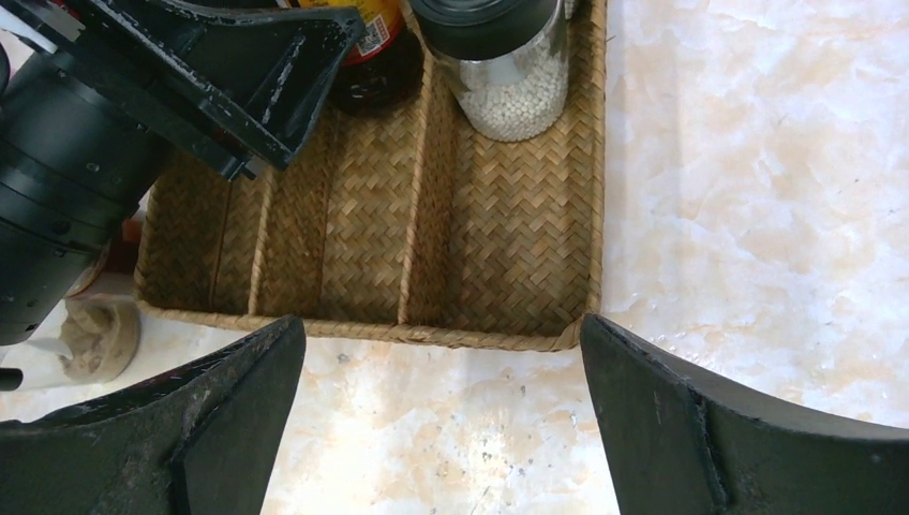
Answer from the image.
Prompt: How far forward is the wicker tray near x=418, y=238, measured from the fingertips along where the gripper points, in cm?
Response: Approximately 7.7 centimeters

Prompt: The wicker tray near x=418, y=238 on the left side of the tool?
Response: Yes

